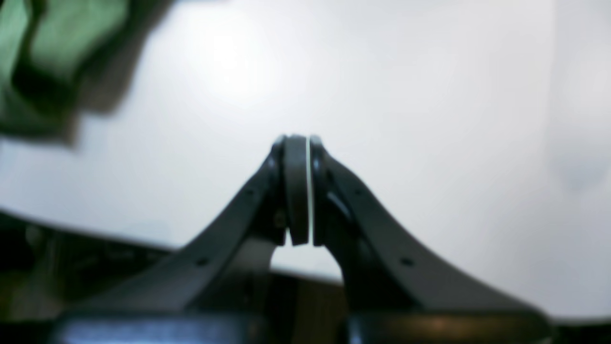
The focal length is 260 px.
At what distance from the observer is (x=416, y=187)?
205 millimetres

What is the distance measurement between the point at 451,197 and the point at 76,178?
12.20 inches

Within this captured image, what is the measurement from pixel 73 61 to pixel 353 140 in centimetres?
24.5

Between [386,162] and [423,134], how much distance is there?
0.118 ft

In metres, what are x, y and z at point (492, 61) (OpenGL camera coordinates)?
(0.150, 0.089, -0.208)

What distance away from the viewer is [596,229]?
0.197m

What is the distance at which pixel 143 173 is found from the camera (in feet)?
0.716

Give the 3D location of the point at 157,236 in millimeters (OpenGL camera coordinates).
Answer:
(-123, -53, -215)

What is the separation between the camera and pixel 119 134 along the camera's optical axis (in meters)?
0.221

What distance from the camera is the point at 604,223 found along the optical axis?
197 mm

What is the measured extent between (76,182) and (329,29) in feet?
0.817

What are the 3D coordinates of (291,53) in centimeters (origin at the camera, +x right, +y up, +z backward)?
(-1.2, 9.9, -21.7)

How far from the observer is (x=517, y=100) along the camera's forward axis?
0.673 feet

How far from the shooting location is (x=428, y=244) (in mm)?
200

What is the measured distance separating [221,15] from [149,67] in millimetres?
76

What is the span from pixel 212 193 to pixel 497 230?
224 mm

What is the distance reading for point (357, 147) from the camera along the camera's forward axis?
0.208m

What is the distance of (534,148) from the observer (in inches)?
7.96
